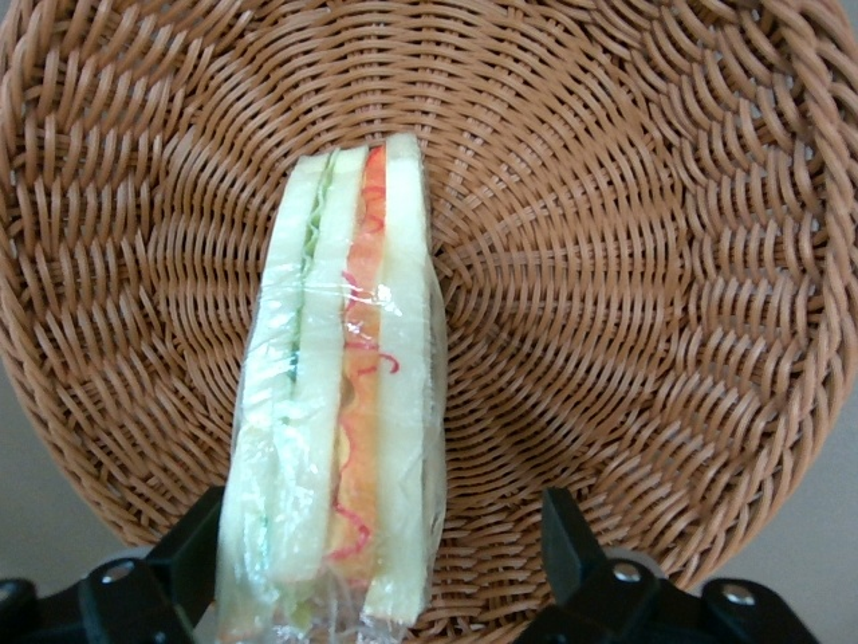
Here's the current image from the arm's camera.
Input: If the sandwich seen at (342, 403) stays put, which way does the reddish-brown woven basket seen at (630, 267) go to reach it, right or left?
Output: left
Input: Should the reddish-brown woven basket seen at (630, 267) go down or up in the frame in order to reach the sandwich seen at (342, 403)?
Output: down
Input: Which is true of the sandwich seen at (342, 403) compared with the reddish-brown woven basket seen at (630, 267): it is farther from the camera, or it is closer to the camera?
Output: closer
